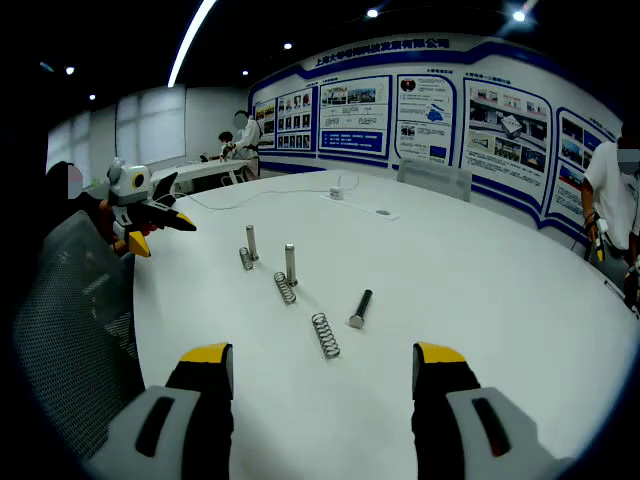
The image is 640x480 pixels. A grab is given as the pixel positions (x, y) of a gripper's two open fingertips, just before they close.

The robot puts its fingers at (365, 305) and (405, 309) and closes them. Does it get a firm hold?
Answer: No

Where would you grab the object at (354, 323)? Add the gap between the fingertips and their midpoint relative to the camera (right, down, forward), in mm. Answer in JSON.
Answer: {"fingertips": [[350, 304], [375, 312]], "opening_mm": 31, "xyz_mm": [45, 72, 237]}

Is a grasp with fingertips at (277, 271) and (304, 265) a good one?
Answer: Yes

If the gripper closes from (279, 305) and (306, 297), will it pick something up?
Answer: No

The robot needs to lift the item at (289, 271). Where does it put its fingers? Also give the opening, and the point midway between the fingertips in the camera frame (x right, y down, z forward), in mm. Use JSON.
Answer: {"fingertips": [[276, 265], [301, 272]], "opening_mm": 37, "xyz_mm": [-45, 27, 263]}

